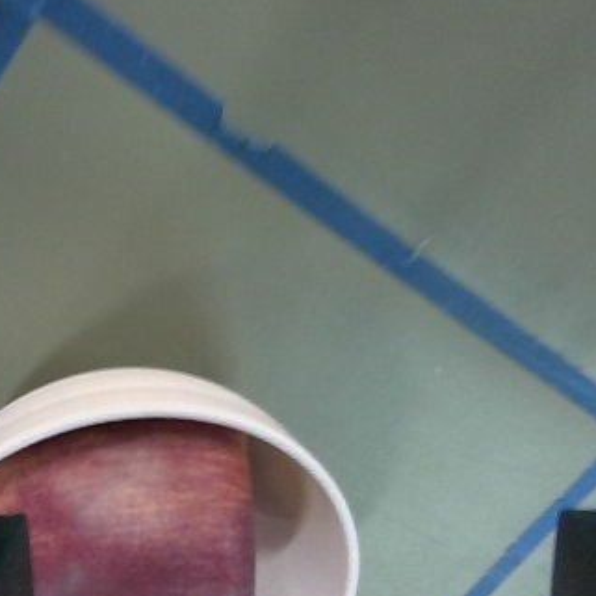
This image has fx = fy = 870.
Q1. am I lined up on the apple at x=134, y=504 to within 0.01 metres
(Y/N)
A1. N

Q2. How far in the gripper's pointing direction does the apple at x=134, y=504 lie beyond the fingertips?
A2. About 2.9 centimetres, forward only.

